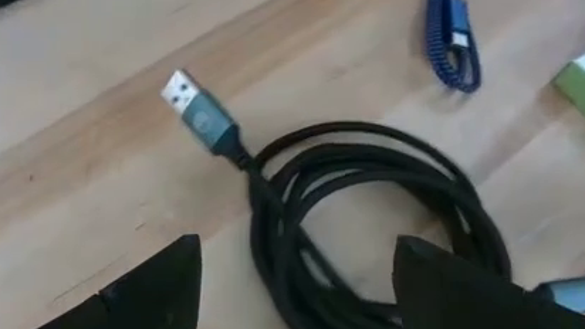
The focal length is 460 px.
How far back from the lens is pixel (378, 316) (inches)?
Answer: 6.0
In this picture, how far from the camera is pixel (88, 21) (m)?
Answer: 0.200
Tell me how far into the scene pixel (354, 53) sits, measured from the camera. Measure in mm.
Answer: 212
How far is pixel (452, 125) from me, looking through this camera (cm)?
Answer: 20.2
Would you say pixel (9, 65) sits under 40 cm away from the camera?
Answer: yes
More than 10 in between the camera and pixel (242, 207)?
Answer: no
